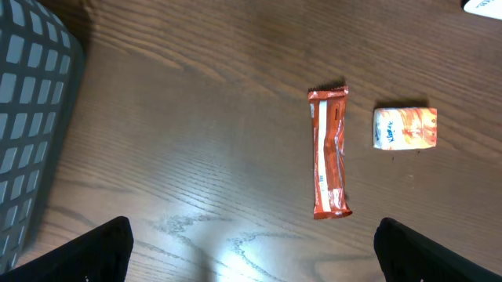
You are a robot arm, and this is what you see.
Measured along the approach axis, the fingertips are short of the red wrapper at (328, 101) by 26.1 centimeters.
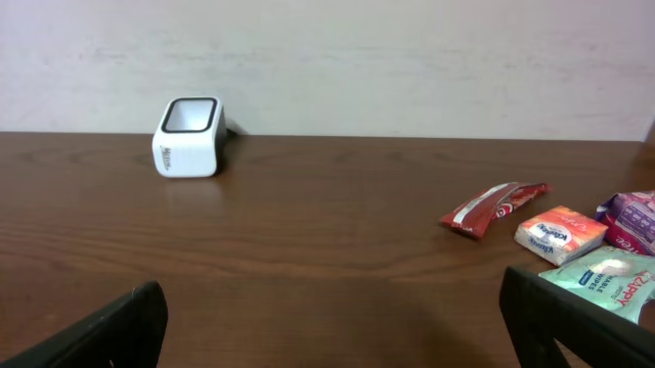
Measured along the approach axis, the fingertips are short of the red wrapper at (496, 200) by 27.2 centimeters.
